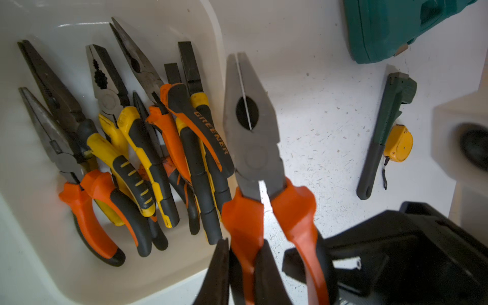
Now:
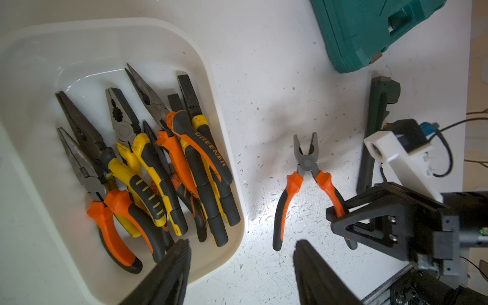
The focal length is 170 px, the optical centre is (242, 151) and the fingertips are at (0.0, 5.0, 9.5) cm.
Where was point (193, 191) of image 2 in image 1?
[188, 179]
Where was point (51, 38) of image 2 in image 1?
out of view
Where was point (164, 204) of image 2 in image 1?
[154, 192]
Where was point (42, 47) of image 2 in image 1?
out of view
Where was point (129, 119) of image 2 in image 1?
[115, 87]
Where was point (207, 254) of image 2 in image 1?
[198, 249]
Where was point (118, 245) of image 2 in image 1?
[97, 235]
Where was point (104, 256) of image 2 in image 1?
[79, 246]
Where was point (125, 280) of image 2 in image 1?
[104, 273]
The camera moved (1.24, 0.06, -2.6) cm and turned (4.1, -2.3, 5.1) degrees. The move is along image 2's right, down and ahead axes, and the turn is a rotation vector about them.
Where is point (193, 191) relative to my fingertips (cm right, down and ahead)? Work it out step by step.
Match in image 1: (188, 179)
Lens distortion: small
Without the rotation = (188, 179) rotated by (-4.1, 2.3, -5.1) degrees = (198, 196)
Parallax in x = 198 - 193 = 5 px, too small to triangulate
Estimated depth: about 20.5 cm
Right of the camera: about -5.9 cm
Down from the camera: about 4.5 cm
From the fingertips = (right, down, depth) - fingertips = (-5.9, 4.5, 20.5) - (0.0, 5.0, 9.5) = (-5.9, -0.5, 11.0) cm
Between the fingers? no
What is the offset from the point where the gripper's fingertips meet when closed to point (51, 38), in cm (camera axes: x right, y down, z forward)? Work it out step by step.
Match in image 1: out of view, so can't triangulate
Estimated depth: about 13.2 cm
Right of the camera: about -14.9 cm
Down from the camera: about -8.2 cm
From the fingertips = (right, down, depth) - fingertips = (-14.9, -8.2, 13.2) - (0.0, 5.0, 9.5) = (-14.9, -13.2, 3.7) cm
Between the fingers? no
